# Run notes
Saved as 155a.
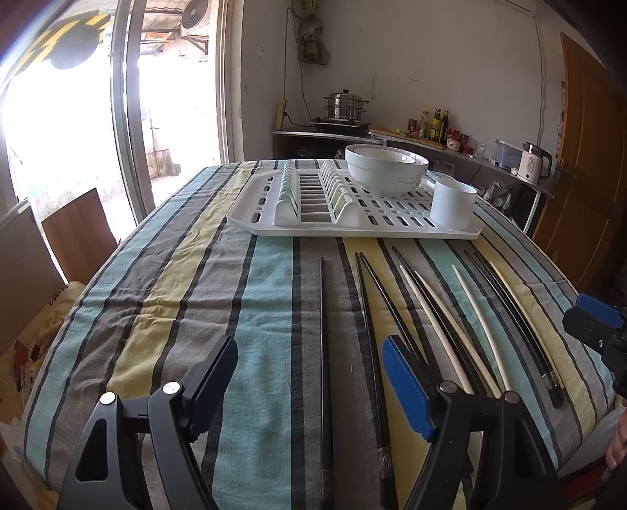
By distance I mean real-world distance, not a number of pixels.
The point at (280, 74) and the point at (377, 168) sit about 57.9 in from each other.
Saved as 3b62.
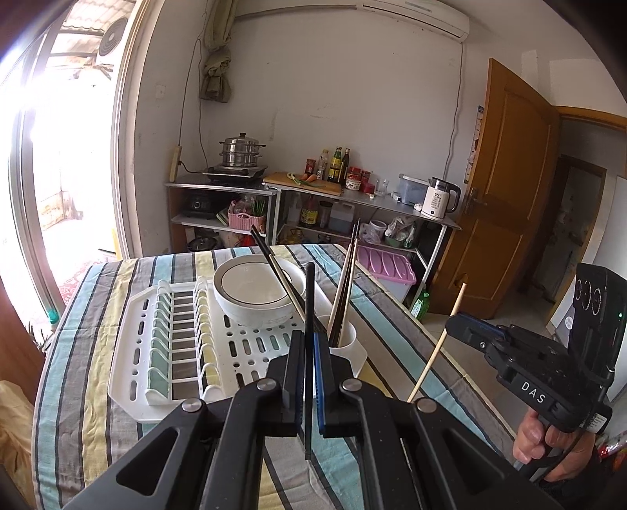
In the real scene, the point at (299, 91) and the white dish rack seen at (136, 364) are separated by 69.9 in, point to point.
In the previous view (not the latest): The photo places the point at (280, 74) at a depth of 46.8 in.
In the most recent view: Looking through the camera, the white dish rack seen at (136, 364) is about 10.7 in away.
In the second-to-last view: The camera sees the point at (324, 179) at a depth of 17.6 in.
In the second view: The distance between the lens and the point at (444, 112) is 49.3 in.
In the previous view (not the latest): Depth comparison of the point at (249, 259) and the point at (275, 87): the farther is the point at (275, 87).
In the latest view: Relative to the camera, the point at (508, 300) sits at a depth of 80.6 in.
